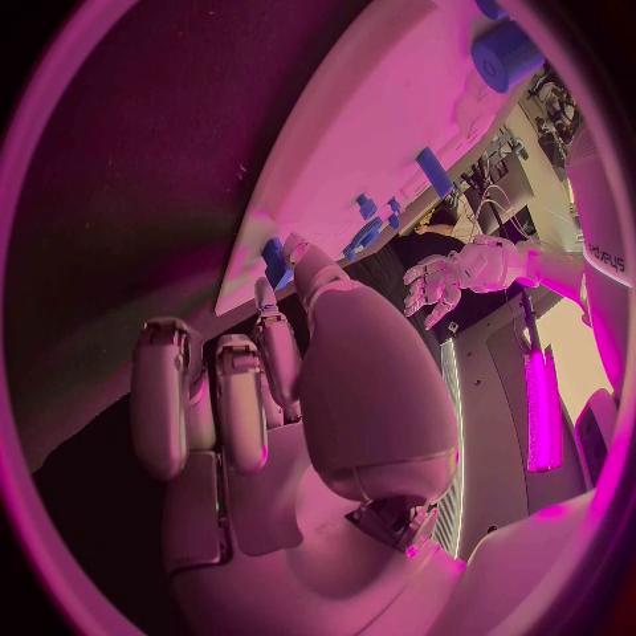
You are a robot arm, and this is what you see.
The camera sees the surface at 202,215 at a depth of 3 inches.
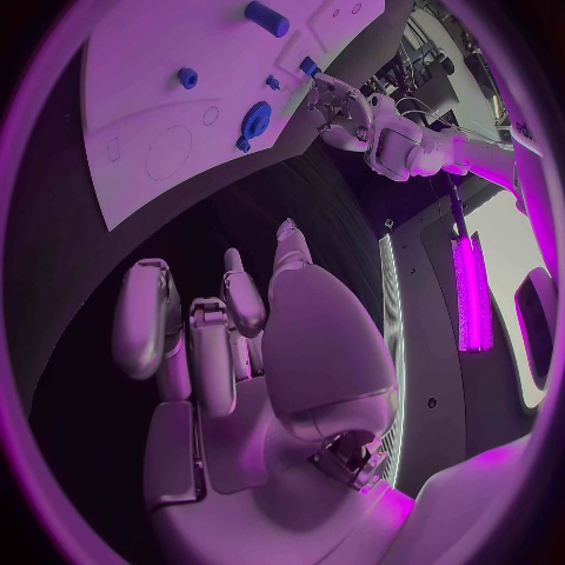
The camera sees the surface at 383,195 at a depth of 86 inches.
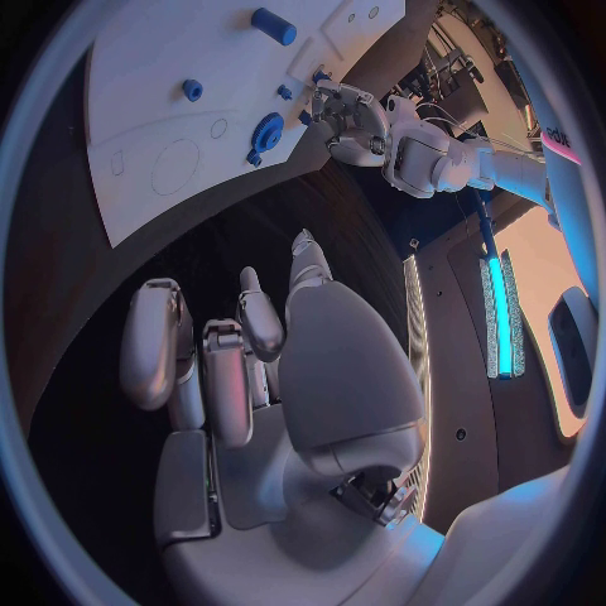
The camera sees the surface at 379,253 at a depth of 78 inches.
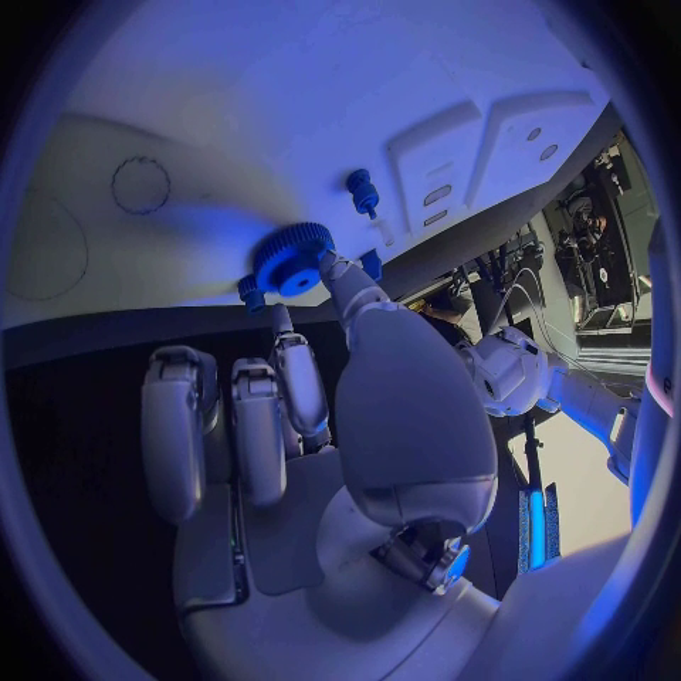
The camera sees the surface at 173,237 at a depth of 3 inches.
